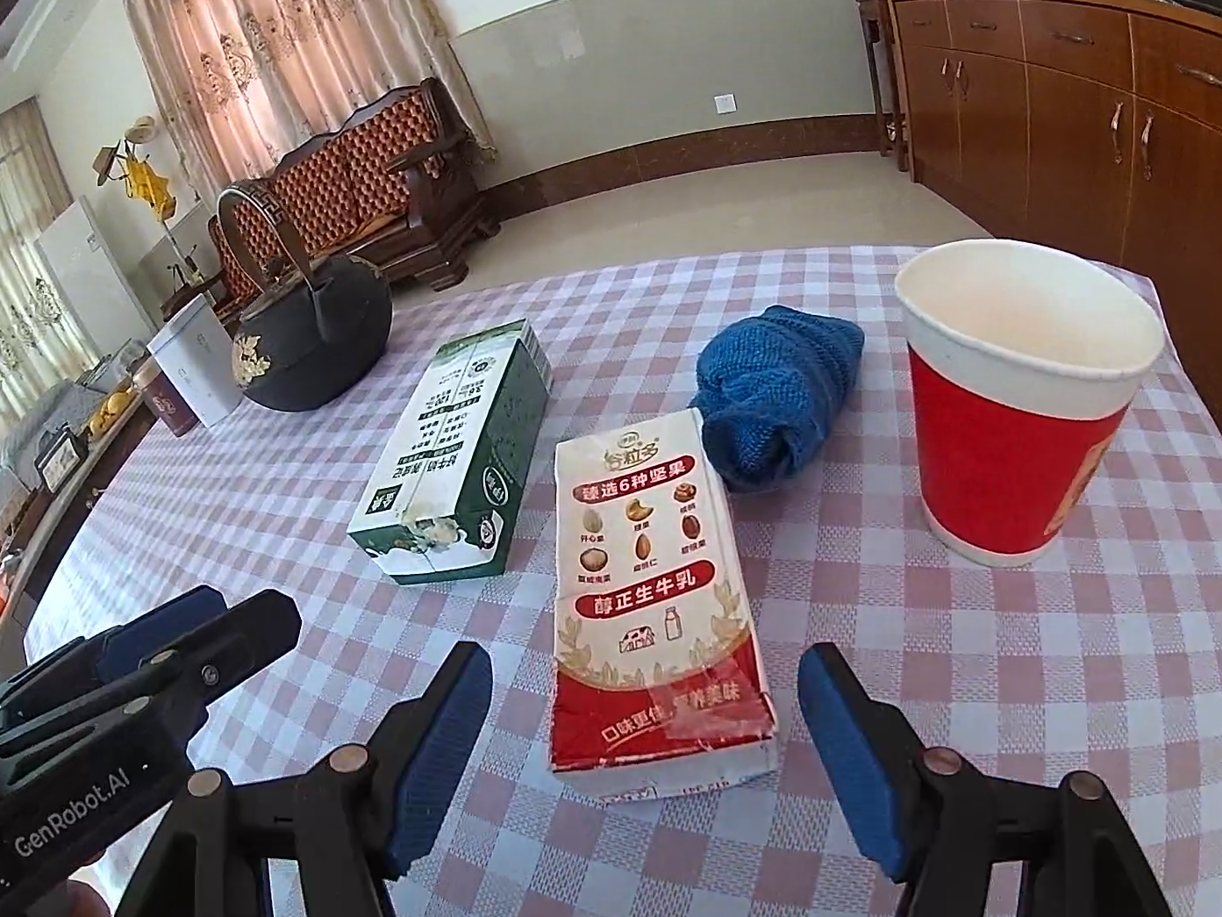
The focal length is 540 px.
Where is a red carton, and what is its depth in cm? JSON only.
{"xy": [663, 705], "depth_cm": 11.3}
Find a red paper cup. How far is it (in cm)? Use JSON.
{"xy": [989, 380], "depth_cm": 9.7}
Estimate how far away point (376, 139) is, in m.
1.76
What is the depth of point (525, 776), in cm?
14.0
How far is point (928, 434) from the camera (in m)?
0.13
